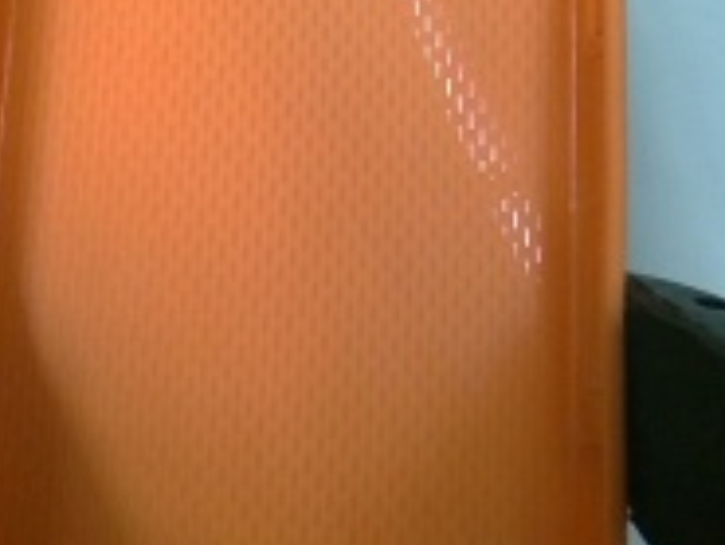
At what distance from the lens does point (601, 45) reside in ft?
0.311

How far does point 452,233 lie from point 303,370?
2.1 centimetres

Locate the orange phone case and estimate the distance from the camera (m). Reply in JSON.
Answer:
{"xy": [280, 268], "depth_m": 0.089}

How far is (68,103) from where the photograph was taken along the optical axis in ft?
0.285

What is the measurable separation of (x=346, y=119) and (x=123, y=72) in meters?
0.025

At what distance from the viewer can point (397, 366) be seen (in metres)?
0.091

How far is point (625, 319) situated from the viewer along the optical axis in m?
0.091

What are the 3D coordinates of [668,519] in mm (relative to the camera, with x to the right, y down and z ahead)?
(27, 23, 86)

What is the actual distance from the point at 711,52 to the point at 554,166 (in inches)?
4.81

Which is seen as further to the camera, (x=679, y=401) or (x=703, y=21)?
(x=703, y=21)

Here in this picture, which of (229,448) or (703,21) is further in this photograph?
(703,21)

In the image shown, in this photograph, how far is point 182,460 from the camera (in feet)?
0.278

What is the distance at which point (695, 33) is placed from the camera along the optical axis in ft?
0.657

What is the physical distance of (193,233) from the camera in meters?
0.088

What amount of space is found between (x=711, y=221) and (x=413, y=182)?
11.9 cm

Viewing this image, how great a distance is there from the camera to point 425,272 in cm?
9.2

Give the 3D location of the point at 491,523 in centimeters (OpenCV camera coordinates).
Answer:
(1.2, 2.5, 9.0)
